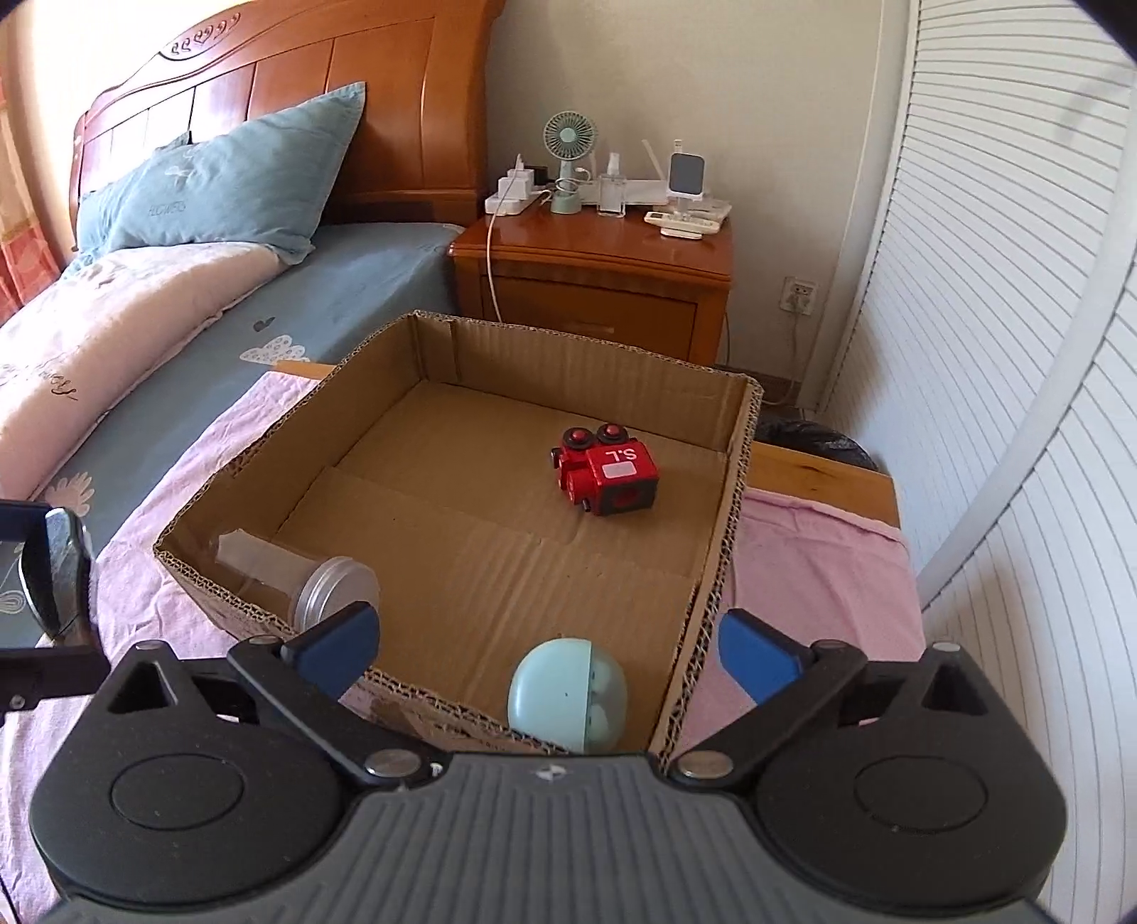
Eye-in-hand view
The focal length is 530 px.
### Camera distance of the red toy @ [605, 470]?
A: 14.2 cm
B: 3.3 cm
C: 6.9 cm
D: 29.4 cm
D

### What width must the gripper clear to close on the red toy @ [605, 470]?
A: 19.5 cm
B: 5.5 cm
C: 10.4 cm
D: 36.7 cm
B

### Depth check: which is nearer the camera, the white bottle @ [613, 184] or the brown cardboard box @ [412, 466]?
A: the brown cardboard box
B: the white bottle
A

